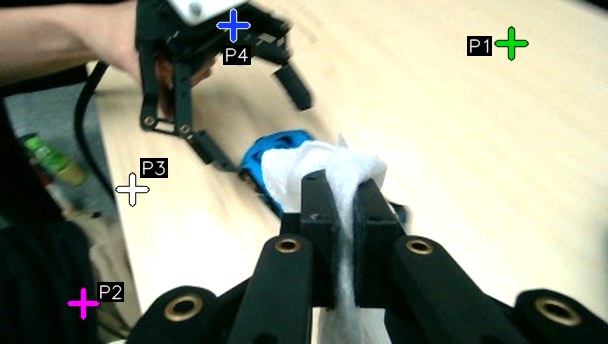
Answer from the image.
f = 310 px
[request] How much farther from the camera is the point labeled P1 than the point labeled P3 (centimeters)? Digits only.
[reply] 9.2
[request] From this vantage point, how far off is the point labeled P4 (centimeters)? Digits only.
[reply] 22.8
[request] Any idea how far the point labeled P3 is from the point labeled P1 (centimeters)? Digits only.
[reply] 44.2
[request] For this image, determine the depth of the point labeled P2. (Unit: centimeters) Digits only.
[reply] 29.7
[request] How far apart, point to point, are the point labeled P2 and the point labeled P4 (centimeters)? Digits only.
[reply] 29.1
